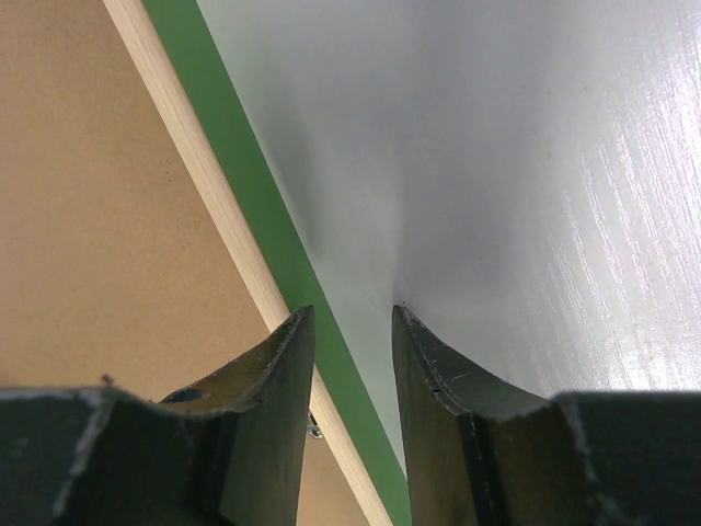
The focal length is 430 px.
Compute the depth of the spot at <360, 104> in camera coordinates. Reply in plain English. The spot at <360, 104> sits about 13.9 cm away.
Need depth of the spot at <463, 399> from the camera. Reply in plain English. Looks like 7.1 cm.
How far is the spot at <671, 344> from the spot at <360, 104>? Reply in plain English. The distance is about 12.1 cm.
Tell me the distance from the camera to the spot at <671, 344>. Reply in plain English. The camera is 12.8 cm from the spot at <671, 344>.
